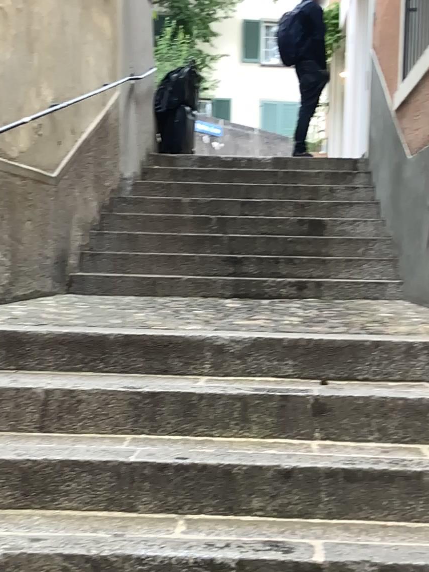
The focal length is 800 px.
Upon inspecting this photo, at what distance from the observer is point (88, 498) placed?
2.31m

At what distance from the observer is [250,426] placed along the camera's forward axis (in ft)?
8.36

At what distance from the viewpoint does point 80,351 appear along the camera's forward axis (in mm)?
2963

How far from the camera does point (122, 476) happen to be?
2.34 meters

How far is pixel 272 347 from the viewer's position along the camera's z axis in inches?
116

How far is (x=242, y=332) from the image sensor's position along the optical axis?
3.16 m

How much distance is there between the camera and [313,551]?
6.59ft

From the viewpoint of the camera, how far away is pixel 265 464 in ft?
7.67

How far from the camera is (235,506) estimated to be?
2.26 meters
